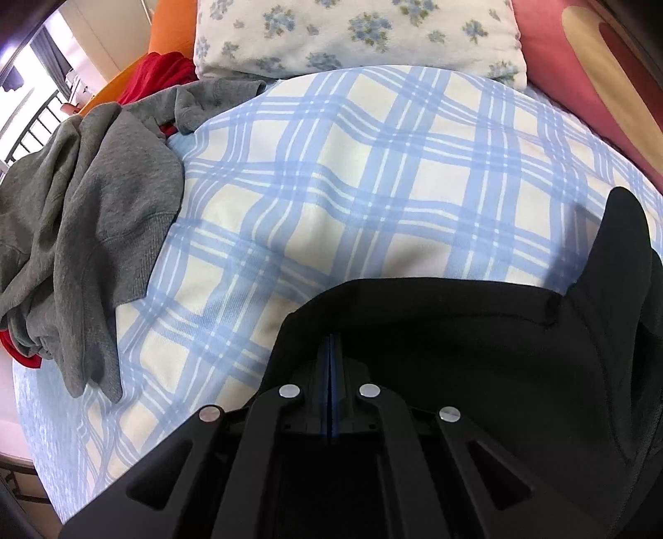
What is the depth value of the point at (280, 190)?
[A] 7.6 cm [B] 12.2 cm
B
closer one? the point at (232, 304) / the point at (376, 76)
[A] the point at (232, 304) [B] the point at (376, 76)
A
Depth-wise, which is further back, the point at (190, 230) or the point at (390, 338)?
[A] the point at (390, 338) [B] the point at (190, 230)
B
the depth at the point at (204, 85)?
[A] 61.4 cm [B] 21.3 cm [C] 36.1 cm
B
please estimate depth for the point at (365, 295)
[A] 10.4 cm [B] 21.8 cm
A
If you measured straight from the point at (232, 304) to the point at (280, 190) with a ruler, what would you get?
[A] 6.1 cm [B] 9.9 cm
A
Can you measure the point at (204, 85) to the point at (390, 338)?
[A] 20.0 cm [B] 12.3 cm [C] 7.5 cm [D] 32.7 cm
D
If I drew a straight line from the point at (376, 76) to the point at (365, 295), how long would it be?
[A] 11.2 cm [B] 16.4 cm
B
